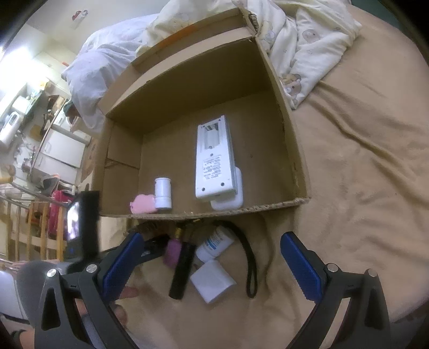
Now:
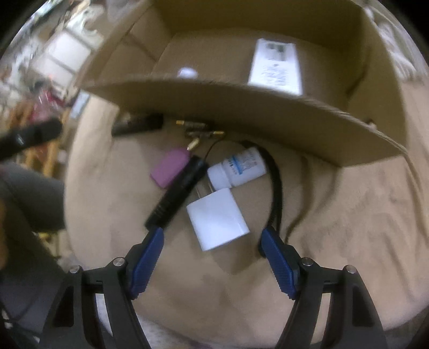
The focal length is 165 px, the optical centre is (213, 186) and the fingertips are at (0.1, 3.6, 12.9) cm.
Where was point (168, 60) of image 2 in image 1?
[146, 164]
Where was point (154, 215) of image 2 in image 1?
[172, 290]
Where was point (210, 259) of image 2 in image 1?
[217, 308]
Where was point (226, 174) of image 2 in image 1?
[206, 251]
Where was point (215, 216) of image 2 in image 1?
[209, 279]
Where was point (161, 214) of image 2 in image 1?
[177, 287]
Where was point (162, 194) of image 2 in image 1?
[173, 273]
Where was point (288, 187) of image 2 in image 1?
[257, 242]
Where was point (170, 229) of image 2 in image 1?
[186, 295]
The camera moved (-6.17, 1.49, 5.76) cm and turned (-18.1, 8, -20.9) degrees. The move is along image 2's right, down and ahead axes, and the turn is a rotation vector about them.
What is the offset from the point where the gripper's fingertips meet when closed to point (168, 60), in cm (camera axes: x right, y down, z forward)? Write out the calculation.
In image 1: (146, 164)
Lens distortion: too large to triangulate
Estimated depth ≈ 18.8 cm
Right of the camera ≈ -6.7 cm
Down from the camera ≈ -18.9 cm
Offset = (right, down, depth) - fingertips = (-6.7, -18.9, 18.8) - (0.1, 3.6, 12.9) = (-6.8, -22.5, 5.9) cm
Between the fingers? no
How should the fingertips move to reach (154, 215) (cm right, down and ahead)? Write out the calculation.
In image 1: (172, 290)
Lens distortion: too large to triangulate
Estimated depth ≈ 15.1 cm
Right of the camera ≈ -5.8 cm
Down from the camera ≈ 2.9 cm
Offset = (right, down, depth) - fingertips = (-5.8, 2.9, 15.1) - (0.1, 3.6, 12.9) = (-5.9, -0.7, 2.2) cm
Between the fingers? no
